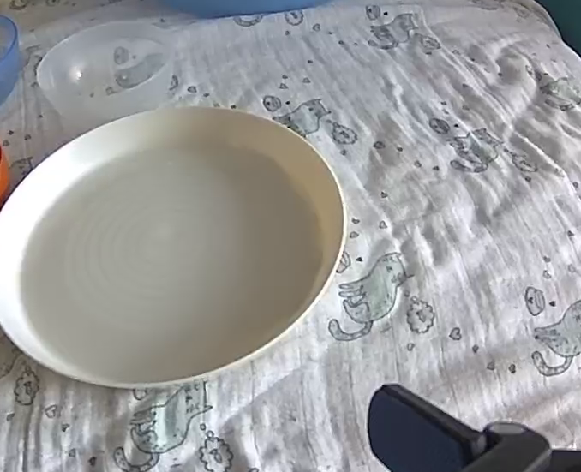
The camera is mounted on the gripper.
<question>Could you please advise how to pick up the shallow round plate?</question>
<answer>Please grip it by the rim and keep it level.</answer>
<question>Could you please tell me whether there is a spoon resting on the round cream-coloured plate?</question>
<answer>No, there is no spoon on the plate.</answer>
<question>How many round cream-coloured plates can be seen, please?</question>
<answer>There is one round cream-coloured plate.</answer>
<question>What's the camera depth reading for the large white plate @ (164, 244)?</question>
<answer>13.3 inches.</answer>
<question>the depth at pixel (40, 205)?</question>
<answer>13.9 inches.</answer>
